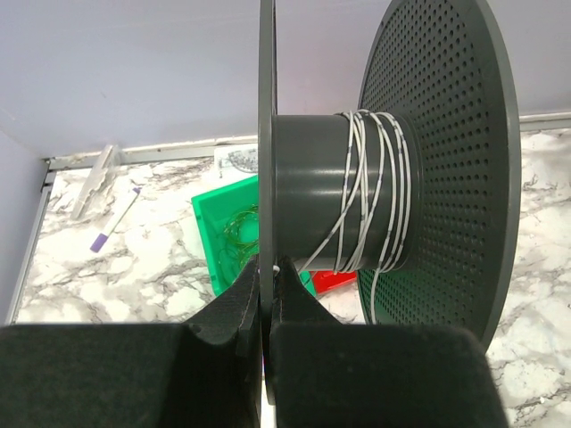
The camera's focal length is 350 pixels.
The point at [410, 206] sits 6 inches from the camera.
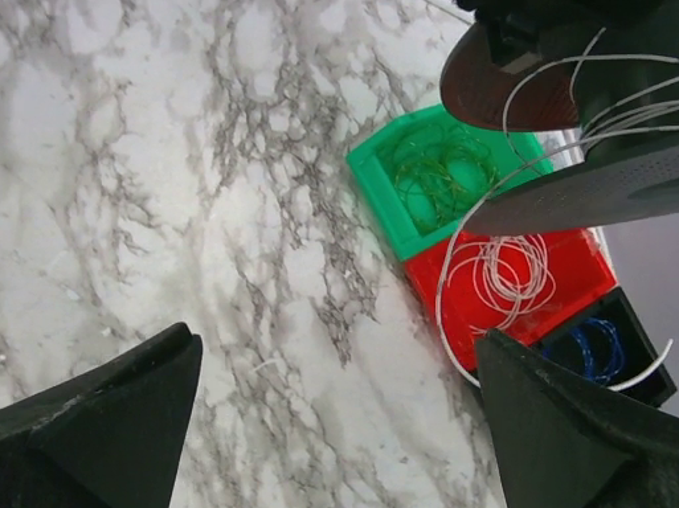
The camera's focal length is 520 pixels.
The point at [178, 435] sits 5 inches from the camera.
